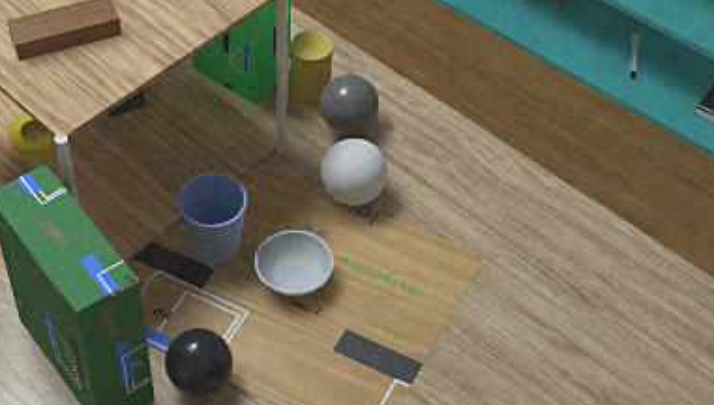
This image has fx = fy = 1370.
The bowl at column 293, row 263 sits 1.43 meters from the camera.
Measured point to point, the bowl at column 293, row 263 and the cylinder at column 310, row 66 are 0.24 meters apart.
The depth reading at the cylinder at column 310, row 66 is 1.53 meters.
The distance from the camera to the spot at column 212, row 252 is 1.41 meters.
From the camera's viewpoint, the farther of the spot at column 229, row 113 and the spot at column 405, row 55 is the spot at column 405, row 55.
